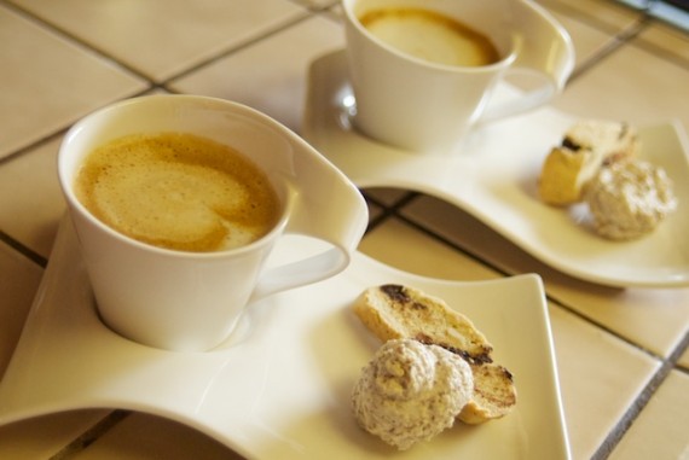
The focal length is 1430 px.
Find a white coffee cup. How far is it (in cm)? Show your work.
Position in the image: (208, 277)
Endpoints: (85, 260), (353, 185)
Apparent size = √((353 - 85)² + (260 - 185)²) = 278 px
Actual size ≈ 9.6 cm
Distance = focal length · actual size / apparent size = 1430 · 9.6 / 278 = 49.4 cm
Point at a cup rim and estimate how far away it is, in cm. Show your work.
Position in the image: (127, 239)
Endpoints: (57, 157), (291, 213)
Apparent size = √((291 - 57)² + (213 - 157)²) = 241 px
Actual size ≈ 8.2 cm
Distance = focal length · actual size / apparent size = 1430 · 8.2 / 241 = 48.7 cm
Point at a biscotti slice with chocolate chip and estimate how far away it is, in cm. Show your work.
Position in the image: (444, 333)
Endpoints: (369, 287), (515, 403)
Apparent size = √((515 - 369)² + (403 - 287)²) = 186 px
Actual size ≈ 7.0 cm
Distance = focal length · actual size / apparent size = 1430 · 7.0 / 186 = 53.8 cm
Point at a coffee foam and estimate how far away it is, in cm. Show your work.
Position in the image: (177, 191)
Endpoints: (77, 176), (278, 210)
Apparent size = √((278 - 77)² + (210 - 176)²) = 204 px
Actual size ≈ 7.2 cm
Distance = focal length · actual size / apparent size = 1430 · 7.2 / 204 = 50.5 cm
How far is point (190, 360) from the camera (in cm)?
49.7
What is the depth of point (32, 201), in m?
0.59
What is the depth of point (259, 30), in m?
0.77
